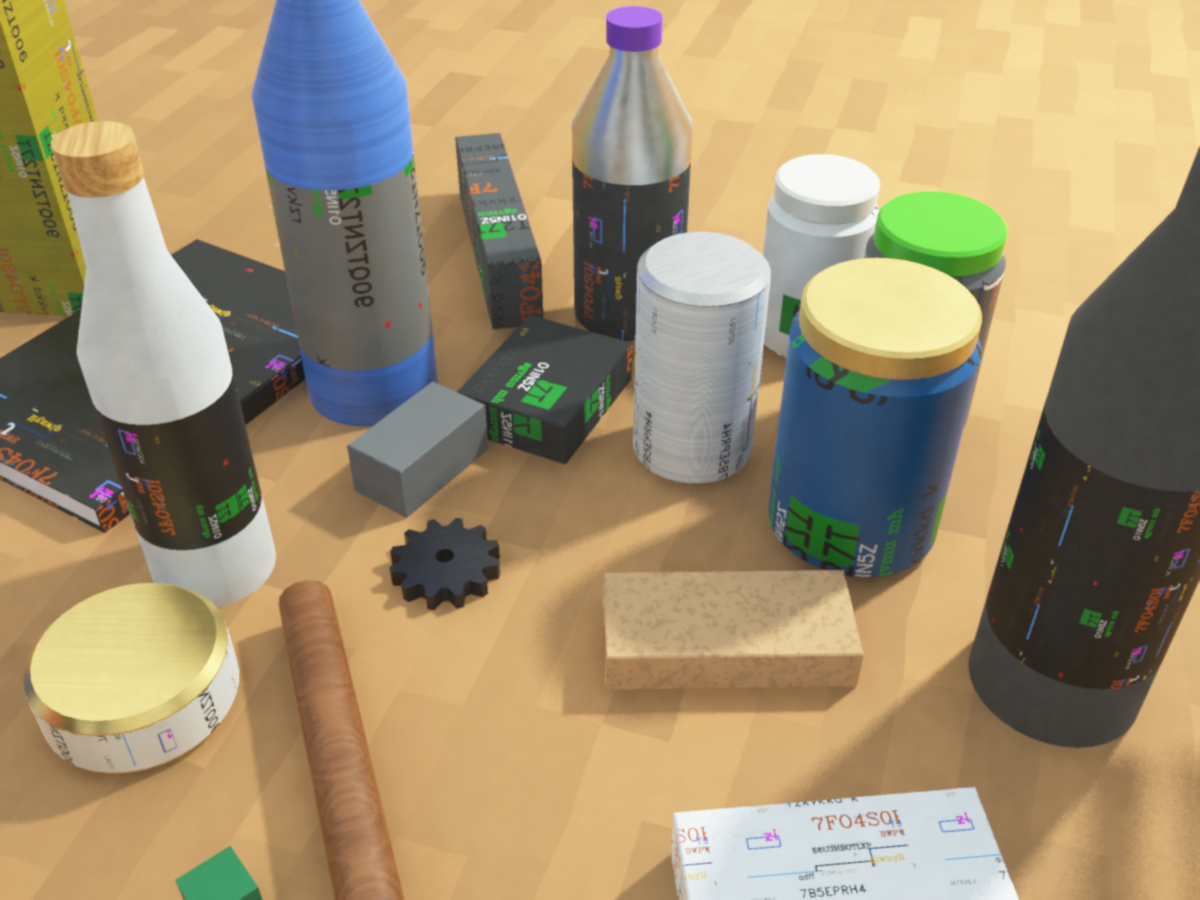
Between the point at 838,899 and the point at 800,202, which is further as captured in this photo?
the point at 800,202

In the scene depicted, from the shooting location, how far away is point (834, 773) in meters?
0.522

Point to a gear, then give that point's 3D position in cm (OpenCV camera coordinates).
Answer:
(445, 563), at (-7.6, 5.6, 60.3)

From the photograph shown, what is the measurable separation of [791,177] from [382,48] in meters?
0.240

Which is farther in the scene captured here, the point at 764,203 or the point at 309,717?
the point at 764,203

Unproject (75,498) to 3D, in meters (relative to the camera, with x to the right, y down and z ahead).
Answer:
(-0.269, 0.025, 0.629)

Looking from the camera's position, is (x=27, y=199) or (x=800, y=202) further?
(x=27, y=199)

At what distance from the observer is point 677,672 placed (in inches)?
21.57

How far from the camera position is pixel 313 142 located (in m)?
0.587

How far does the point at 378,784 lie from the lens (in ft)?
1.697

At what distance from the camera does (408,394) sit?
0.697m

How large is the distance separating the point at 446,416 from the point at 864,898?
0.329 m

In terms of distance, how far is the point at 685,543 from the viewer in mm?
628

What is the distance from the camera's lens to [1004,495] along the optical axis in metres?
0.656

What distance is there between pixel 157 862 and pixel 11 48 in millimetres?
450

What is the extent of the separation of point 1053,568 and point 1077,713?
0.078 m

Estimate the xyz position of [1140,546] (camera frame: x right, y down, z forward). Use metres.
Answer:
(0.200, 0.036, 0.454)

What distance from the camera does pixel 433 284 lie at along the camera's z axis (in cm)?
81.4
